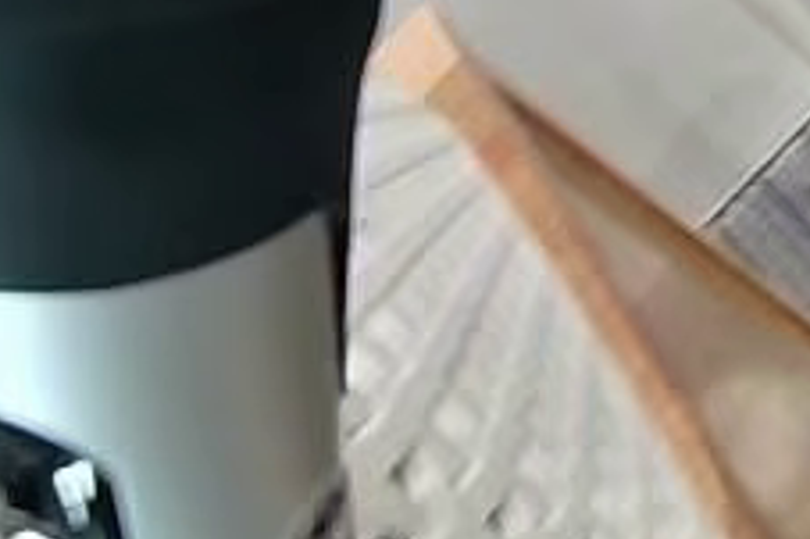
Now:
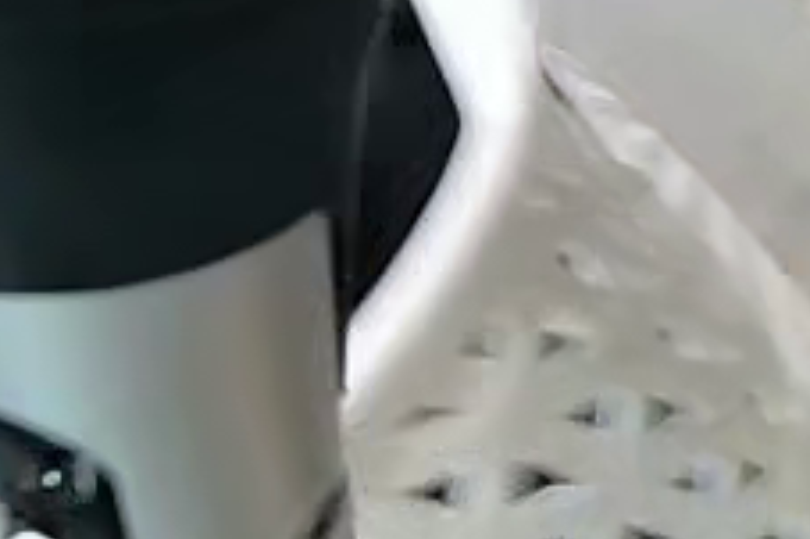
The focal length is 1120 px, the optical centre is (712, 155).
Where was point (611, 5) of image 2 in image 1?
out of view
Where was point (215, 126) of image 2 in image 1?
on the gripper
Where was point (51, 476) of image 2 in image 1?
on the gripper
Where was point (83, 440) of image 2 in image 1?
on the gripper
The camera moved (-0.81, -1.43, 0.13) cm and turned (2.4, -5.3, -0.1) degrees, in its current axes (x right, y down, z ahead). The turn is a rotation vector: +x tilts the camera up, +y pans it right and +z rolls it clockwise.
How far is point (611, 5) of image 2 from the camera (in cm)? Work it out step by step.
Match in image 1: out of view, so can't triangulate
Depth by eye ≈ 72.8 cm
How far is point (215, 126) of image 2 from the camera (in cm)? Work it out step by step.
Match in image 1: it moves with the camera, so can't triangulate
Depth by eye ≈ 6.6 cm
